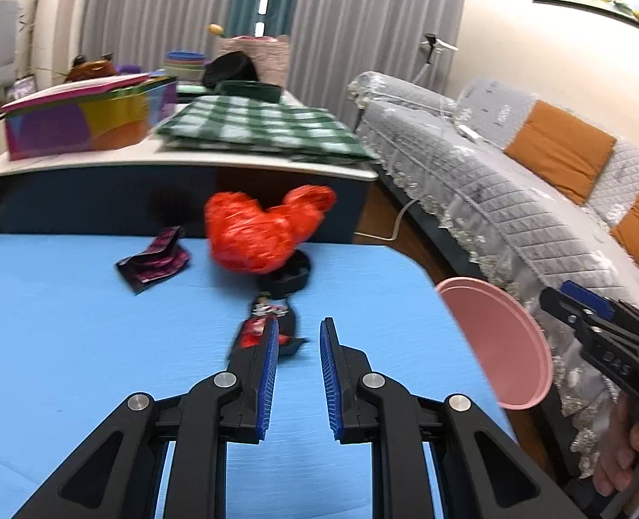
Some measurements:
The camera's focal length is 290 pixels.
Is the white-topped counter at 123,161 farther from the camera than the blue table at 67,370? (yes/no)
Yes
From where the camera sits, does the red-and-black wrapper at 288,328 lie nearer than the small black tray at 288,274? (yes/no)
Yes
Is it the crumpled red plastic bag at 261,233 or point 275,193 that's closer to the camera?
The crumpled red plastic bag at 261,233 is closest.
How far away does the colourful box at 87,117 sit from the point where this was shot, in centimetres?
The colourful box at 87,117 sits about 21.8cm away.
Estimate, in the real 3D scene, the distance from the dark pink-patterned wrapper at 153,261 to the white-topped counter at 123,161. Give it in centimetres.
roughly 11.5cm
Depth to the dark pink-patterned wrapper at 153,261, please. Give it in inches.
10.0in or so.
